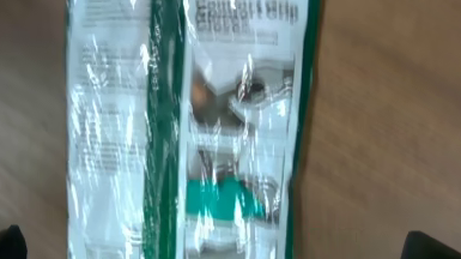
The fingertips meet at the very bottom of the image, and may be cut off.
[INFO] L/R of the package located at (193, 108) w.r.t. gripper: Left
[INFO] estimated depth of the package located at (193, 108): 21.6 centimetres
